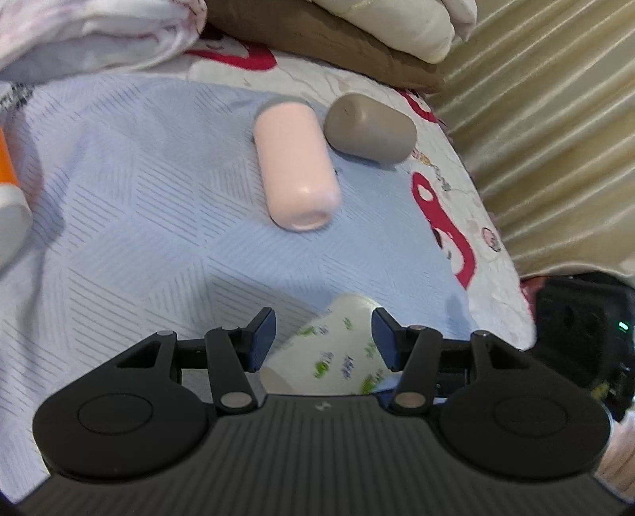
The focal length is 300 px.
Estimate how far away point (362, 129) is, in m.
0.309
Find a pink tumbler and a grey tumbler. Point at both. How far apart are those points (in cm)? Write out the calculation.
Pink tumbler: pixel (296, 170), depth ~ 21.6 cm
Grey tumbler: pixel (371, 128), depth ~ 31.3 cm
Difference across the image ~ 10.7 cm
Depth difference = 31.3 - 21.6 = 9.7 cm
Distance = sqrt(difference across the image**2 + depth difference**2) = sqrt(10.7**2 + 9.7**2) = 14.4 cm
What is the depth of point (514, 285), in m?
0.613
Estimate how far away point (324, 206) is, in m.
0.224
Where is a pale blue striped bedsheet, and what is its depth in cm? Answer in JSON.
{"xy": [139, 237], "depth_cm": 16.7}
